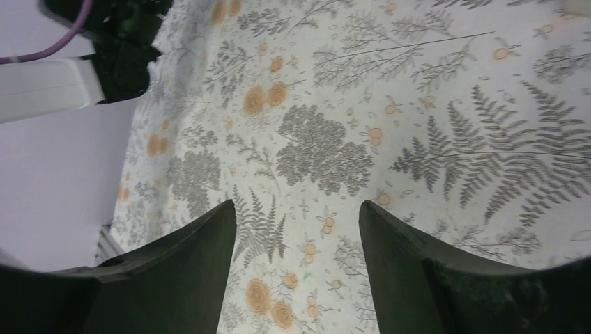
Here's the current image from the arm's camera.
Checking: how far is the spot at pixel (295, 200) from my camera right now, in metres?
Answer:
Looks like 0.326 m.
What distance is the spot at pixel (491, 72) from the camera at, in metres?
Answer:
0.218 m.
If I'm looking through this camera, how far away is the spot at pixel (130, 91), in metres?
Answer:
It's roughly 0.374 m from the lens.
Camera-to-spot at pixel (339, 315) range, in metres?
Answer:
About 0.279 m from the camera.
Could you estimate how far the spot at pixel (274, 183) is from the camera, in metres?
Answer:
About 0.349 m.
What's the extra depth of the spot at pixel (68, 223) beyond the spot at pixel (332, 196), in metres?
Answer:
The gap is 0.340 m.
